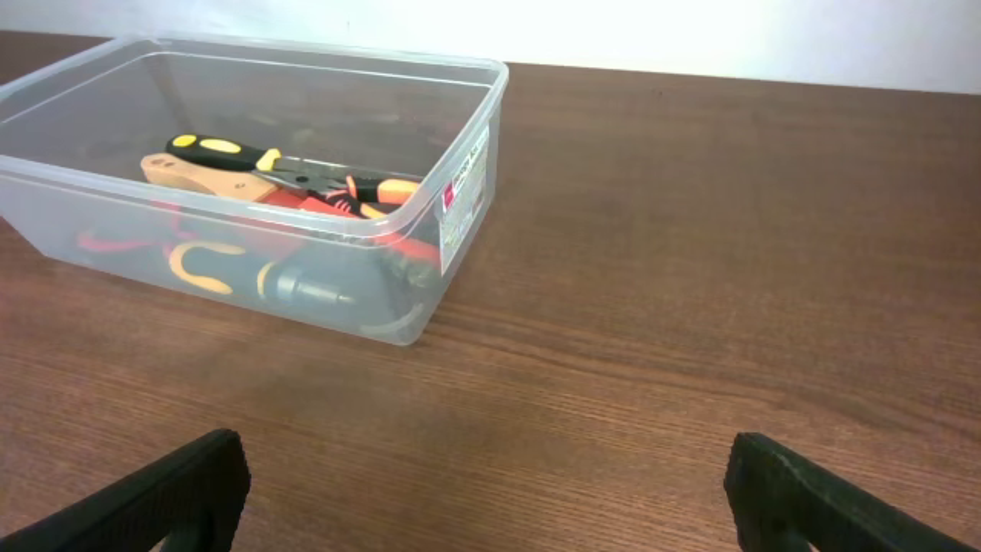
Along the gripper's pointing direction, the container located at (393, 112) lies ahead of the fingertips by 32 cm.
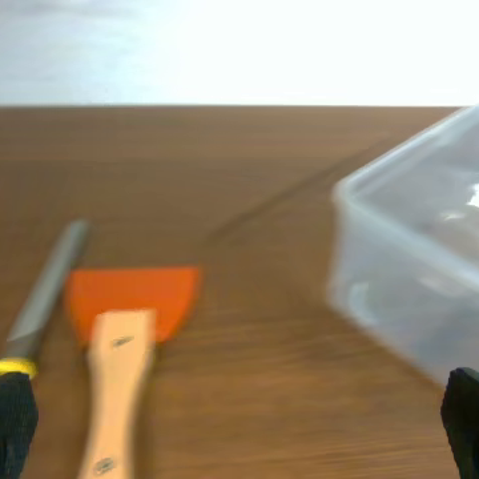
Along the gripper's pointing direction, the orange blade lies ahead of the fingertips by 20 cm.
